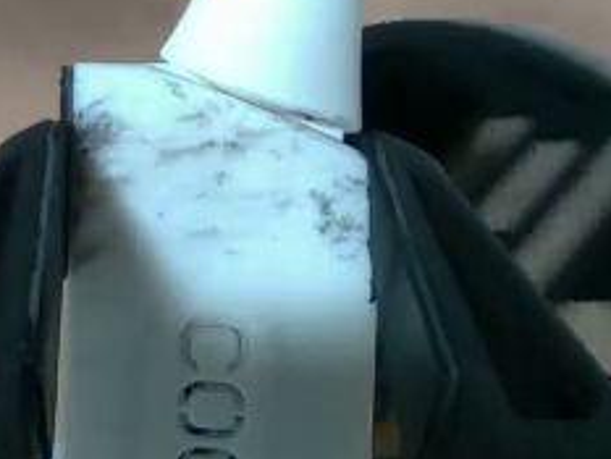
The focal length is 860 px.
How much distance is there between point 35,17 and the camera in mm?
613

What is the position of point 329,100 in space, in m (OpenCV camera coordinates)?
(0.003, -0.020, 0.135)

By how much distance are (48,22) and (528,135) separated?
453 millimetres

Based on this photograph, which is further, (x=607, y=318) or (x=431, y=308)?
(x=607, y=318)

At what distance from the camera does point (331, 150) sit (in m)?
0.131

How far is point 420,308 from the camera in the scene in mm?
105

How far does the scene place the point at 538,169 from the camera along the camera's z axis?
0.247 meters

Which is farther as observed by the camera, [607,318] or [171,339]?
[607,318]

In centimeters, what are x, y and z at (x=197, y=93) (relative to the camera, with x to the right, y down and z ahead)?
(-1.7, -2.1, 12.9)

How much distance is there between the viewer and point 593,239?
0.236 metres

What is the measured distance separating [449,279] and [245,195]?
0.035 metres

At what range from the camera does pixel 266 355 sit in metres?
0.126

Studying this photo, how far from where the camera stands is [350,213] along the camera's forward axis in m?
0.131

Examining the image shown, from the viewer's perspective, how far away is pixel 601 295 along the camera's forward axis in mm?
228

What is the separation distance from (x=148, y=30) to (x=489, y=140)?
0.391m

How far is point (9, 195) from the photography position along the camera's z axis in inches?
4.37

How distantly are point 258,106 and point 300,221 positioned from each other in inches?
0.75

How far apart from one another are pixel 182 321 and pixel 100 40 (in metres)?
0.506

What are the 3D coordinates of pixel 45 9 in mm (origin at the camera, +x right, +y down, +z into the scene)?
(-195, -166, 615)
